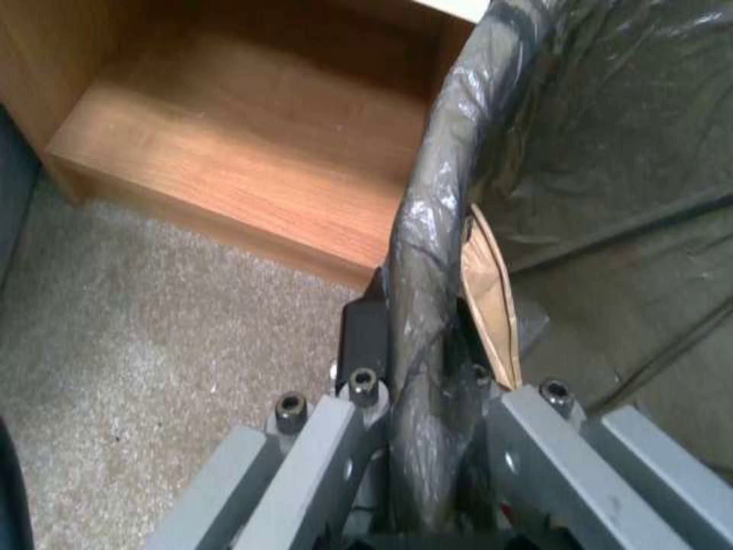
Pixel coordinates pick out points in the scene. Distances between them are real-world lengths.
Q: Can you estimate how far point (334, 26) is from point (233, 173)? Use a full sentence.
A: The straight-line distance between point (233, 173) and point (334, 26) is 8.9 in.
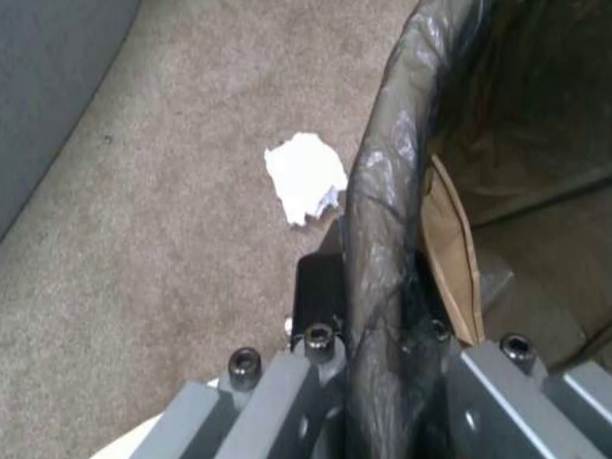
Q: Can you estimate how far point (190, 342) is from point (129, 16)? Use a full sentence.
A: The straight-line distance between point (129, 16) and point (190, 342) is 16.7 in.
